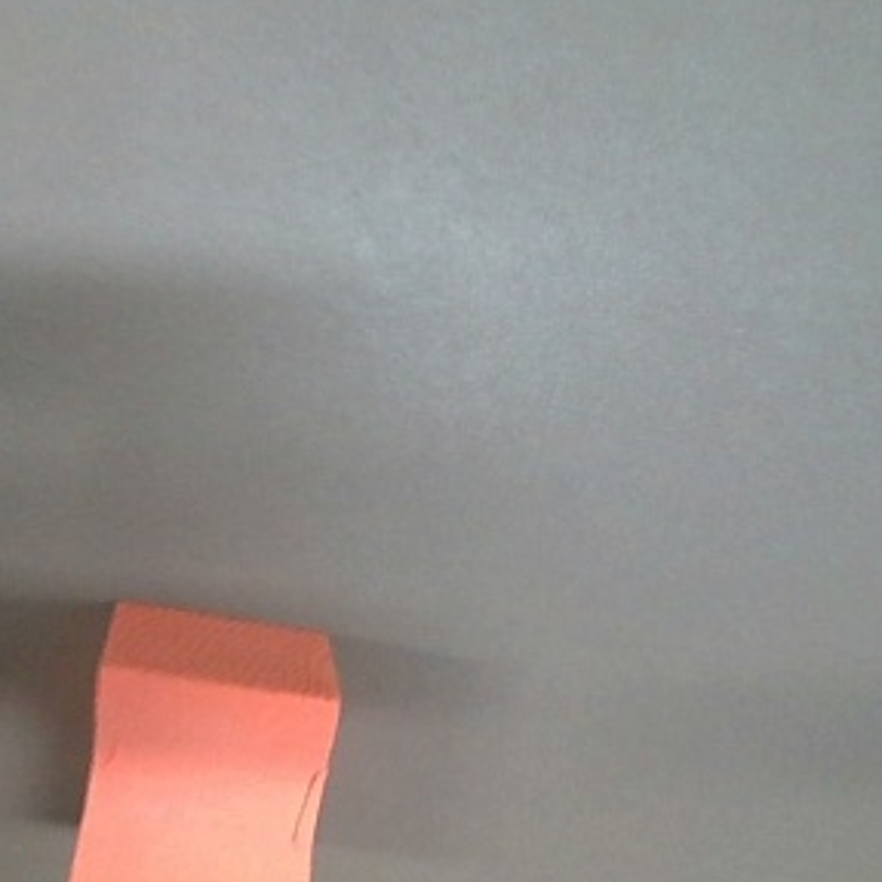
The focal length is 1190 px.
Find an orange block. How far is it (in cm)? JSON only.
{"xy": [204, 772], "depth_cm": 28.6}
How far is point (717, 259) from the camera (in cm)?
31.3
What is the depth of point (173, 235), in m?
0.309
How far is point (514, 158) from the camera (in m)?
0.306
